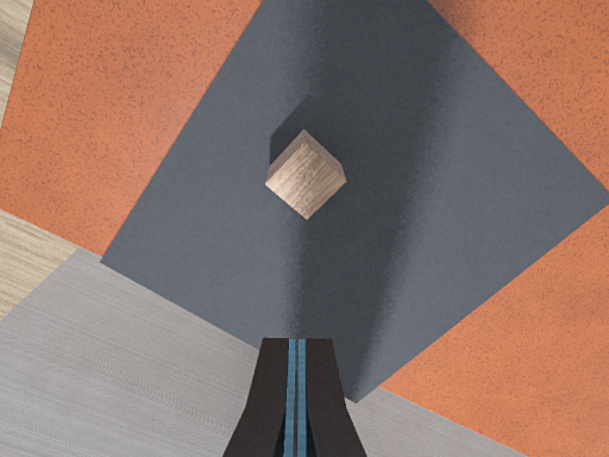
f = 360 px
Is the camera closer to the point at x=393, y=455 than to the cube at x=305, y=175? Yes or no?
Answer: No
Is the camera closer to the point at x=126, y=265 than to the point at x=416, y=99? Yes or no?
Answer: No
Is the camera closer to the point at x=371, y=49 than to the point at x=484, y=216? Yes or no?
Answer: Yes
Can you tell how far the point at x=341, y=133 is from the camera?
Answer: Its depth is about 30.9 cm.
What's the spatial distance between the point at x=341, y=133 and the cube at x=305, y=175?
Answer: Just about 5.9 cm.
